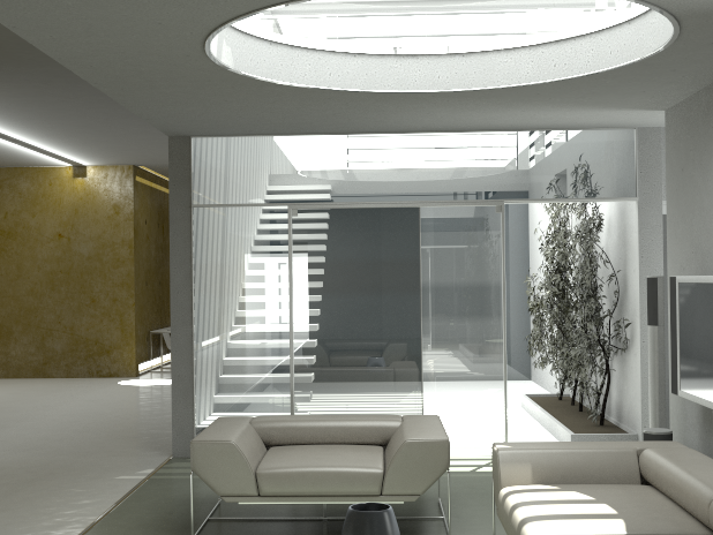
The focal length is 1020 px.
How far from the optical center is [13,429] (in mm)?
10288

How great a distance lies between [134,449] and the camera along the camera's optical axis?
900 cm

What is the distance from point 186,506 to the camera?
6.68m

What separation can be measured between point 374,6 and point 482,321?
3.54 m

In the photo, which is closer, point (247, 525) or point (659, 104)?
point (247, 525)

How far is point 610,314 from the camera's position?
9146 mm

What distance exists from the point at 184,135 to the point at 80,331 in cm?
805

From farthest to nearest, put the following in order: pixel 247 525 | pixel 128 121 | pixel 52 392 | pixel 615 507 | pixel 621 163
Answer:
1. pixel 52 392
2. pixel 128 121
3. pixel 621 163
4. pixel 247 525
5. pixel 615 507

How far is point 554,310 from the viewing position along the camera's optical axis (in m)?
10.5

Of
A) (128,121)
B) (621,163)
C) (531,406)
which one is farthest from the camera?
(128,121)

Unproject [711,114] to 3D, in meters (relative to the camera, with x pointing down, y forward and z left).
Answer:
(-0.98, 6.61, -2.27)

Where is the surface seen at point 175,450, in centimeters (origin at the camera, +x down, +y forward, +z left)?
(154, 856, 152)

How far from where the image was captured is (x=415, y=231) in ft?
27.9

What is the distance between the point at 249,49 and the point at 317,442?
249 centimetres

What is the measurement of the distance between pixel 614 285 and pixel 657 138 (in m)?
1.51

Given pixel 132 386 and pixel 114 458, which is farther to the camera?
pixel 132 386

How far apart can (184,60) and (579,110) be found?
128 inches

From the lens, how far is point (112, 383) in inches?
586

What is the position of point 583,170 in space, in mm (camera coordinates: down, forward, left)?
(-806, 8509, -1874)

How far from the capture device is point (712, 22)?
5.01 metres

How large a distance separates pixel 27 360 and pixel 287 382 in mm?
8561

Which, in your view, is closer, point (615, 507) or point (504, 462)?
point (615, 507)

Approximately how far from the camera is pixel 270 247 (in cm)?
856
